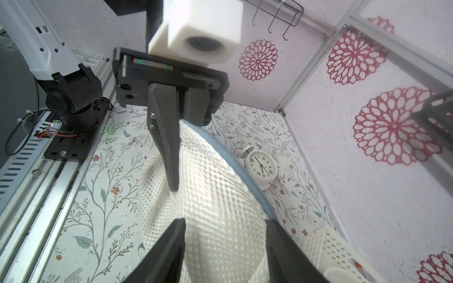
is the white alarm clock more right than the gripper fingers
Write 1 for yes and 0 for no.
1
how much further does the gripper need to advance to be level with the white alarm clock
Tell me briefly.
Something like 34.7 centimeters.
